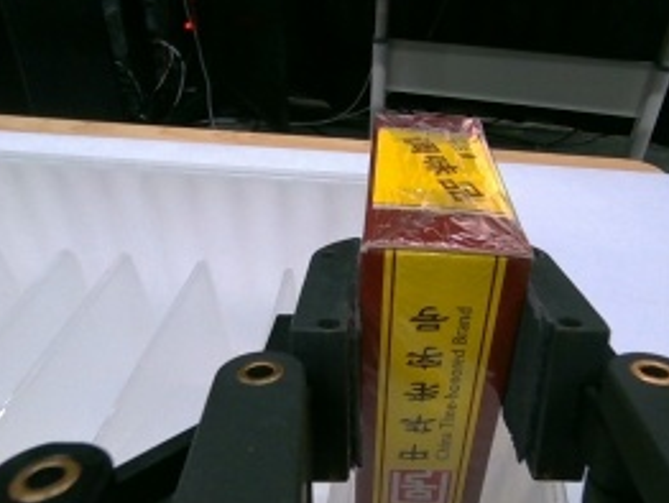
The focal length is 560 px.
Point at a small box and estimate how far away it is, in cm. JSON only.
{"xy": [448, 248], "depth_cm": 7.6}
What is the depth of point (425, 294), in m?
0.08
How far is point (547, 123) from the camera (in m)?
1.93
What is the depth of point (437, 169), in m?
0.09
